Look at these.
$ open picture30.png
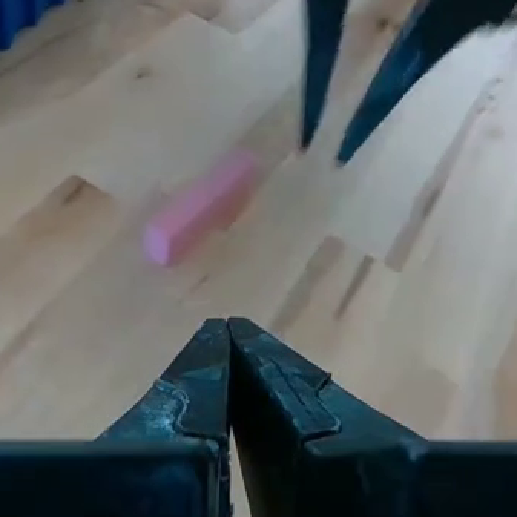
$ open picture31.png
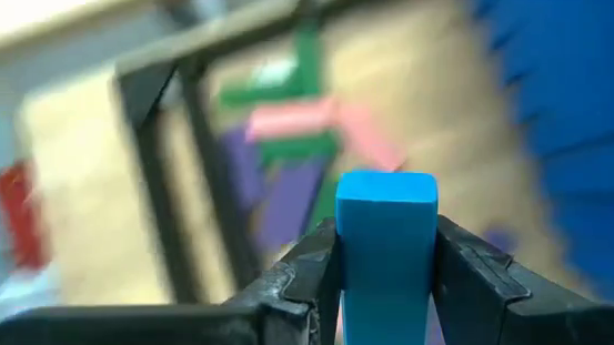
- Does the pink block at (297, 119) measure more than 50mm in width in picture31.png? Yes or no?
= No
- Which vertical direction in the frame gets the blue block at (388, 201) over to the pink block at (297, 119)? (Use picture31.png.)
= up
